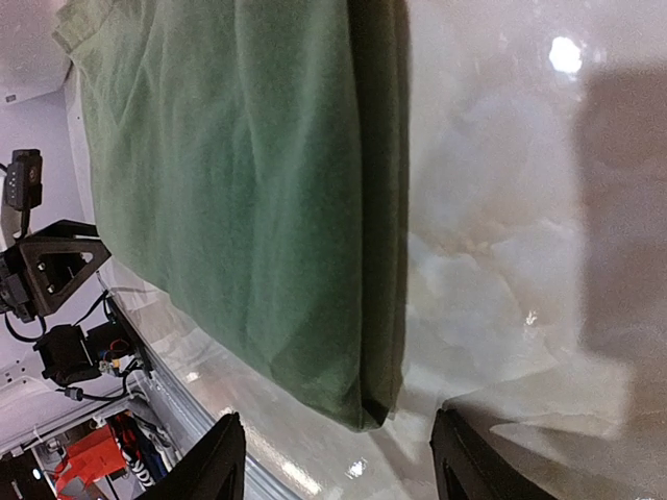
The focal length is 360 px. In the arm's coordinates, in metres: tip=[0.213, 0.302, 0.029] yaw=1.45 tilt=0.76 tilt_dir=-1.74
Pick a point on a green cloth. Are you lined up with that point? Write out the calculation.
Green cloth: at (288, 202)
Going straight down, the gripper lands at: (364, 410)
Offset right in the picture: about -0.020 m
Offset up in the picture: about 0.062 m
Picture right, in the arm's axes = (cos(yaw), sin(yaw)) = (cos(1.45), sin(1.45)) = (0.121, 0.993)
Picture up, in the arm's axes = (-sin(yaw), cos(yaw)) = (-0.993, 0.121)
Move = offset right * picture right + offset up * picture up = -0.020 * (0.121, 0.993) + 0.062 * (-0.993, 0.121) = (-0.064, -0.012) m
Goal = tip + move = (0.213, 0.302) + (-0.064, -0.012) = (0.149, 0.290) m
Distance to move = sqrt((-0.064)^2 + (-0.012)^2) = 0.065 m
Lined up (within 0.02 m)? 0.065 >= 0.02, so no
